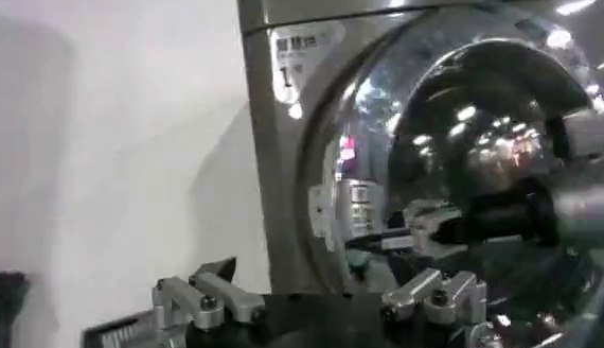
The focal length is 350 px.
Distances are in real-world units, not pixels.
Q: Work out how far point (530, 199) is from point (134, 302).
A: 148.2 cm.
Q: How far does point (472, 242) lie from the point of view of this shot?
A: 31.9 cm.
Q: Need to know if point (93, 91) is further from the camera than point (530, 199).
A: Yes.
